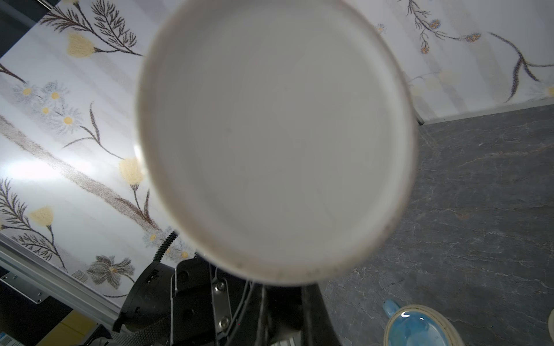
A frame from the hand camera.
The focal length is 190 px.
Q1. How far off is the spot at pixel [370, 301] from whoever took this picture?
A1. approx. 15.8 in

Q2. the depth at the spot at pixel [70, 199]?
A2. approx. 20.1 in

Q3. Which object, the spot at pixel [431, 29] or the spot at pixel [147, 226], has more distance to the camera?
A3. the spot at pixel [147, 226]

Q4. how far behind the spot at pixel [359, 333], depth-wise, is the spot at pixel [482, 78]?
A4. approx. 3.9 in

Q5. How far would I have to move to get from the spot at pixel [482, 78] to the spot at pixel [456, 111] in a straight line?
A5. approx. 4.7 in

Q6. Where along the depth axis is the spot at pixel [456, 111], counting from the camera?
A6. approx. 22.9 in

